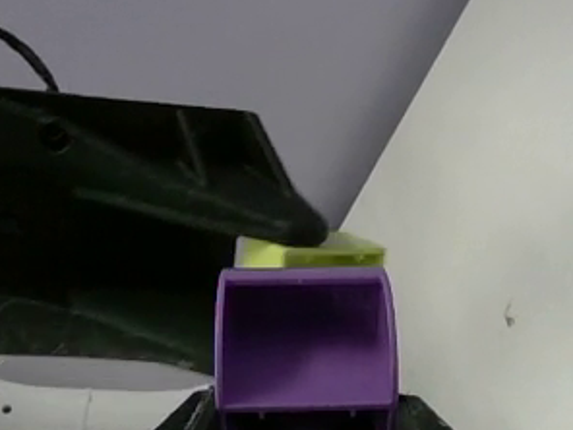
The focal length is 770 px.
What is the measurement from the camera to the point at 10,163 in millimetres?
218

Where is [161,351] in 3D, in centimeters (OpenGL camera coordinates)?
(-3.5, -3.8, -21.1)

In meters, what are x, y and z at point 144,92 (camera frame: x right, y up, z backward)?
(-0.133, 0.113, -0.735)

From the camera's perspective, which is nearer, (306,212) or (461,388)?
(306,212)

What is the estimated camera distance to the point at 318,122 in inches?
31.17

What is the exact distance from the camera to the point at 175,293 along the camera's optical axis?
0.235 meters

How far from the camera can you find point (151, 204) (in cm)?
20.2

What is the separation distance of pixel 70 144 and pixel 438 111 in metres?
0.543

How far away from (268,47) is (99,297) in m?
0.548

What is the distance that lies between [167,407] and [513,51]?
1.311 feet

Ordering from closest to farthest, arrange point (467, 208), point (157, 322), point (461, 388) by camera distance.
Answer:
point (157, 322), point (461, 388), point (467, 208)

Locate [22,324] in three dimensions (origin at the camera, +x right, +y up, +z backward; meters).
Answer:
(-0.078, -0.033, -0.226)

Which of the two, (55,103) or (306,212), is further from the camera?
(55,103)

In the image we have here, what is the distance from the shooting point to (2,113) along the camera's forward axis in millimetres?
213

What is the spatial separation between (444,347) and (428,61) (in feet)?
1.043

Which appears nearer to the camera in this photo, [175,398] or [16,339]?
[16,339]

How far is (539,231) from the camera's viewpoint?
21.50 inches

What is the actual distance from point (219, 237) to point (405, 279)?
1.459 feet

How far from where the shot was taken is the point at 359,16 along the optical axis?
0.746 m

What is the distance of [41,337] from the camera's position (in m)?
0.226

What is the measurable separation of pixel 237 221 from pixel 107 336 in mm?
59

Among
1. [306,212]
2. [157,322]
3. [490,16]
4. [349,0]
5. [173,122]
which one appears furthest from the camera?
[349,0]

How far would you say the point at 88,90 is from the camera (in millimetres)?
721
